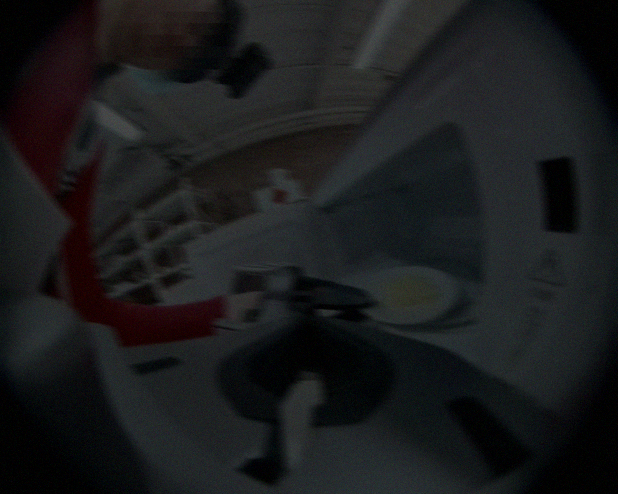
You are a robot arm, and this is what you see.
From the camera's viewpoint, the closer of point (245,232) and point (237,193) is point (245,232).
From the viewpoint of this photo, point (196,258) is 0.29 m away.
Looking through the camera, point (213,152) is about 1.75 m away.
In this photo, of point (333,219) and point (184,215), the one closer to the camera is point (333,219).
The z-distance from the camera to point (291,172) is 2.15 m.
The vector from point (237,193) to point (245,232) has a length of 2.12 m.
